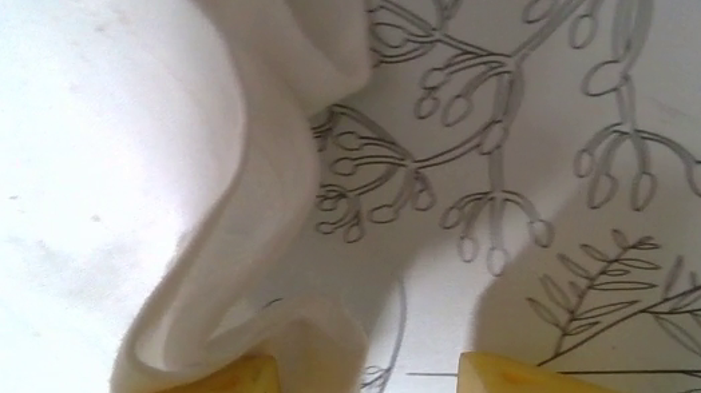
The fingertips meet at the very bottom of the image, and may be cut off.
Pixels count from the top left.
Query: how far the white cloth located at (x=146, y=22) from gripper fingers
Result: The white cloth located at (x=146, y=22) is 75 mm away.
